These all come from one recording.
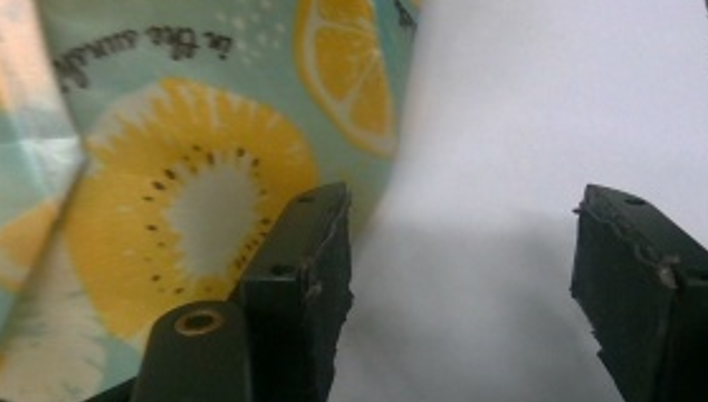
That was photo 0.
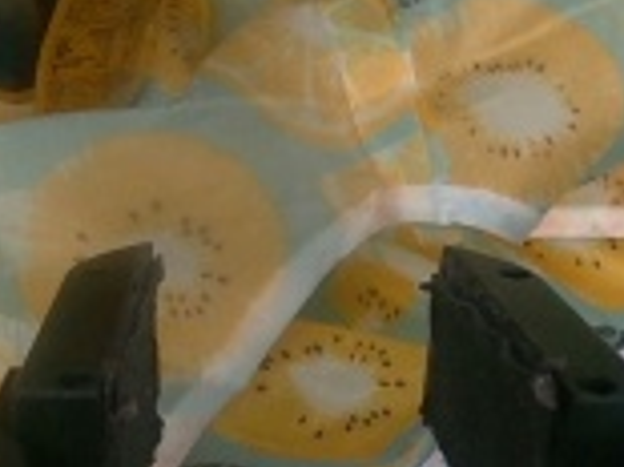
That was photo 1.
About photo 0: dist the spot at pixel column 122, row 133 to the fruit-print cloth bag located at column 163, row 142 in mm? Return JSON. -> {"value_mm": 6}
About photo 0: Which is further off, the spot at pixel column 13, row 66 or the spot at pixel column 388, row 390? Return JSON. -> {"value": "spot at pixel column 388, row 390"}
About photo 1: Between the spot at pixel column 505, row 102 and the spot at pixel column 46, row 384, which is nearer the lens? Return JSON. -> {"value": "spot at pixel column 46, row 384"}
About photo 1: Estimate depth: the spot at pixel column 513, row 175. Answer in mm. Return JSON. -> {"value_mm": 174}
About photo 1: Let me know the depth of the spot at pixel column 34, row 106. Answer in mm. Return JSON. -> {"value_mm": 196}
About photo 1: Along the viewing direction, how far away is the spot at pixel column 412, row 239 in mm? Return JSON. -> {"value_mm": 181}
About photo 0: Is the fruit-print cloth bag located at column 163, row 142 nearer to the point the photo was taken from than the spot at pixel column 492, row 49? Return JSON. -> {"value": true}
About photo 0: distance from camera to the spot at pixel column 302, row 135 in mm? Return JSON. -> {"value_mm": 106}
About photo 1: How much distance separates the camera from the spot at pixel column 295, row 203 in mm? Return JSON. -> {"value_mm": 164}
